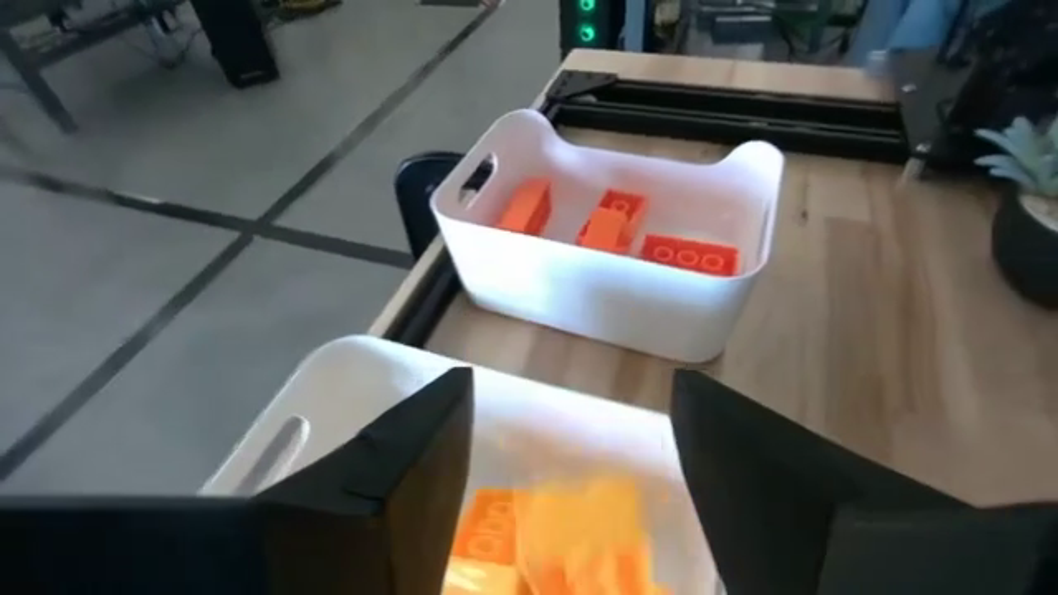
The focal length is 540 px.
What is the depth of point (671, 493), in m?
0.248
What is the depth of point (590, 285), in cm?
30.6
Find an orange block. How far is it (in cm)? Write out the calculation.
Location: (703, 257)
Edge pixels: (644, 247), (737, 263)
Apparent span = √((737 − 644)² + (263 − 247)²) = 94 px
True span ≈ 6.2 cm
Depth = focal length × true span ÷ apparent span = 540 × 6.2 ÷ 94 = 35.6 cm
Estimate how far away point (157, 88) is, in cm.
284.3
